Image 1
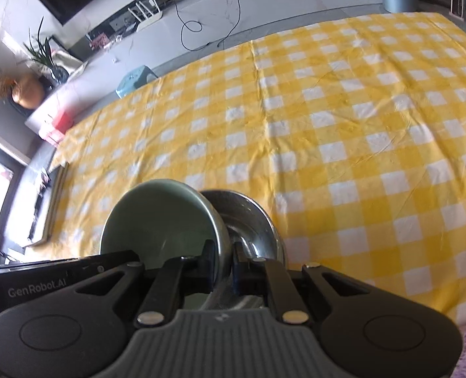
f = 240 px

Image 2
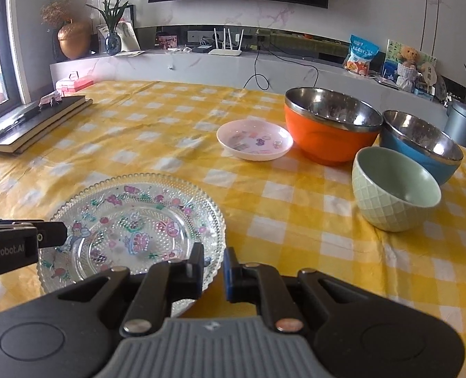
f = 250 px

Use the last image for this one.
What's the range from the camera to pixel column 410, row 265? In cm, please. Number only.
18.1
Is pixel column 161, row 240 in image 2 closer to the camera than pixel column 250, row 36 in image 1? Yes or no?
yes
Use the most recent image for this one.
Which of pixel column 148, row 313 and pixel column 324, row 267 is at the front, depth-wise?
pixel column 148, row 313
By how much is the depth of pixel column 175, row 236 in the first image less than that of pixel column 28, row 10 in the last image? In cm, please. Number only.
112.2
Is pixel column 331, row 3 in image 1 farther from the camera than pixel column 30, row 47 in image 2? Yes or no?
no
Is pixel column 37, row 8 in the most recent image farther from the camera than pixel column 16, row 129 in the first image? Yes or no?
no
